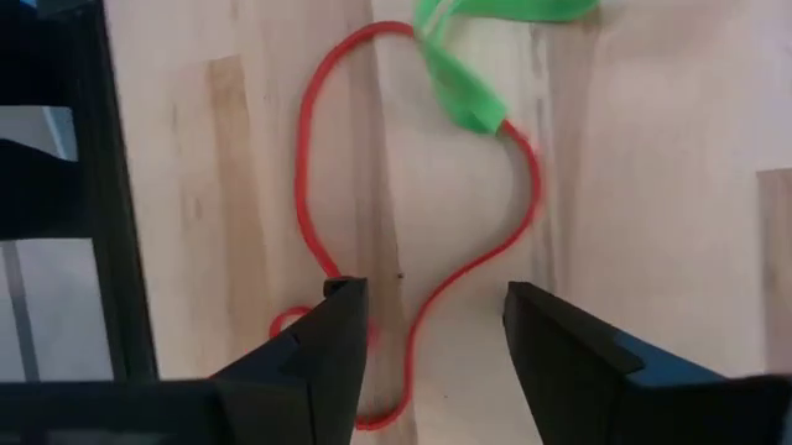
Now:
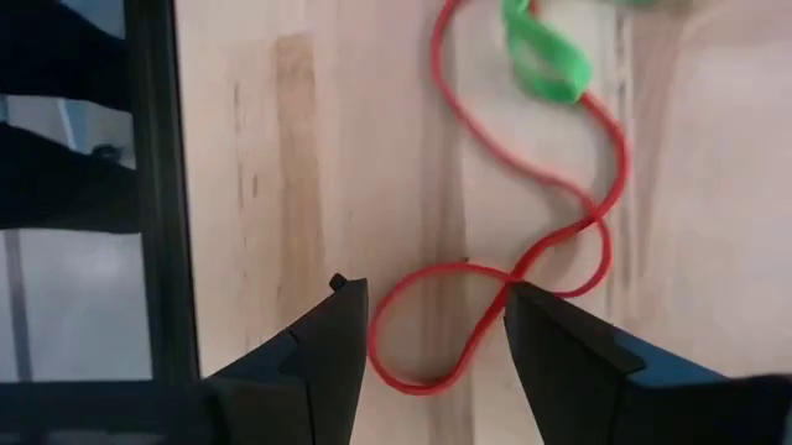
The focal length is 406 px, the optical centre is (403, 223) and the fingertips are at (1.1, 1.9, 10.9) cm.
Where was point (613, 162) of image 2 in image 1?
[530, 185]
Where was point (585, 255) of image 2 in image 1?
[508, 271]
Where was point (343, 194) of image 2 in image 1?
[281, 221]
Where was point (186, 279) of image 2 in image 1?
[140, 296]
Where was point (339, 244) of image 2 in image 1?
[281, 267]
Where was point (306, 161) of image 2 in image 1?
[245, 182]
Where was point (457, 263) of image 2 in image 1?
[393, 281]
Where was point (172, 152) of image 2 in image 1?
[116, 174]
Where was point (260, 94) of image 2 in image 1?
[197, 117]
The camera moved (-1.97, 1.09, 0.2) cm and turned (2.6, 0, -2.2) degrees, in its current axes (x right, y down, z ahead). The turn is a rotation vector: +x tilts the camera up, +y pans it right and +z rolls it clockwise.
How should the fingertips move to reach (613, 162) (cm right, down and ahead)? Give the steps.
Same point in image 1: (530, 185)
Lens distortion: small
Without the rotation = (530, 185) rotated by (-2.6, 0, 2.2) degrees = (531, 208)
Disparity in x = 531 - 613 = -82 px
Pixels from centre = 531 - 403 = 128 px
Depth = (focal length * move right - pixels from centre * move ahead) / disparity = (406 * (-1.97) - 128 * 0.2) / (-82) = (-799.82 - 25.6) / (-82) = -825.42 / (-82) = 10.1 cm
Right of the camera = (x - centre x) * depth / focal length = (613 - 403) * 10.1 / 406 = 5.2 cm
Down from the camera = (y - centre y) * depth / focal length = (162 - 223) * 10.1 / 406 = -1.5 cm
Offset = (right, down, depth) - fingertips = (5.2, -1.5, 10.1) - (1.1, 1.9, 10.9) = (4.1, -3.4, -0.8) cm
Would the fingertips close on that exact spot? no
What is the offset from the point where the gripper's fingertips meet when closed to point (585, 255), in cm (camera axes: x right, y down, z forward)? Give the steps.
Same point in image 1: (508, 271)
Lens distortion: small
Without the rotation = (508, 271) rotated by (-2.6, 0, 2.2) degrees = (506, 294)
Disparity in x = 506 - 585 = -79 px
Pixels from centre = 506 - 403 = 103 px
Depth = (focal length * move right - pixels from centre * move ahead) / disparity = (406 * (-1.97) - 103 * 0.2) / (-79) = (-799.82 - 20.6) / (-79) = -820.42 / (-79) = 10.4 cm
Right of the camera = (x - centre x) * depth / focal length = (585 - 403) * 10.4 / 406 = 4.7 cm
Down from the camera = (y - centre y) * depth / focal length = (255 - 223) * 10.4 / 406 = 0.8 cm
Offset = (right, down, depth) - fingertips = (4.7, 0.8, 10.4) - (1.1, 1.9, 10.9) = (3.6, -1.1, -0.5) cm
Would the fingertips close on that exact spot? maybe
